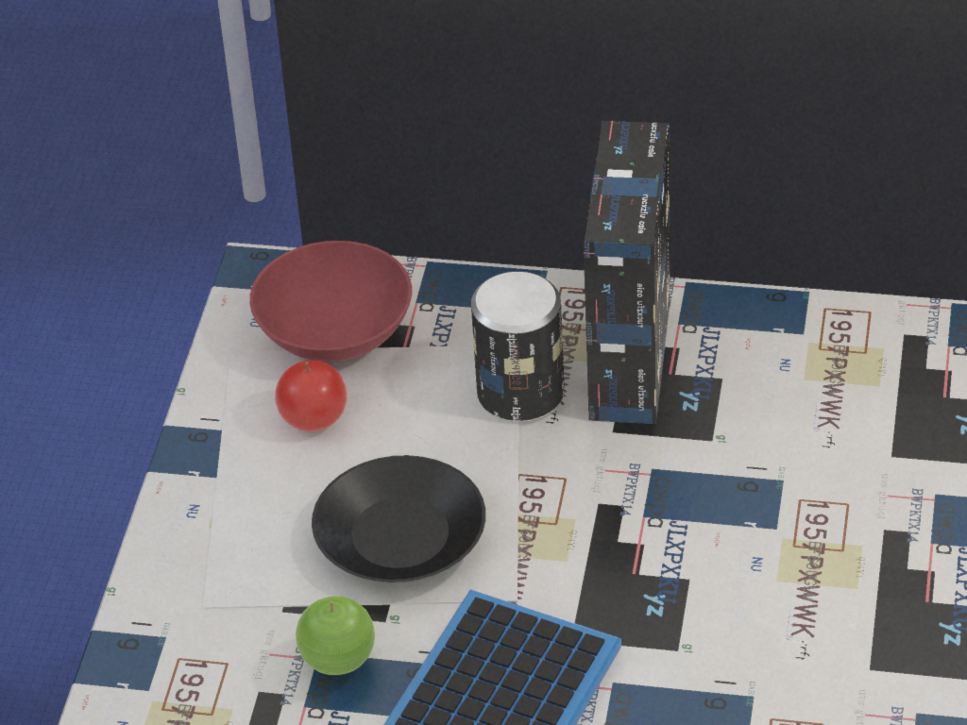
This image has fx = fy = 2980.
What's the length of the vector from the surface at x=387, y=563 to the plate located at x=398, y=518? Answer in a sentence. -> Measured point to point, the surface at x=387, y=563 and the plate located at x=398, y=518 are 0.05 m apart.
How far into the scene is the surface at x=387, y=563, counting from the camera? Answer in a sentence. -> The distance from the camera to the surface at x=387, y=563 is 2.38 m.
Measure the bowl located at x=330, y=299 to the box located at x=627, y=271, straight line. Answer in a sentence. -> The estimated distance from the box located at x=627, y=271 to the bowl located at x=330, y=299 is 0.34 m.
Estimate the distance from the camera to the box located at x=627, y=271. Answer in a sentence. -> Seen from the camera, the box located at x=627, y=271 lies at a depth of 2.38 m.
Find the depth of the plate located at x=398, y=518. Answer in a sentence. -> The plate located at x=398, y=518 lies at roughly 2.42 m from the camera.
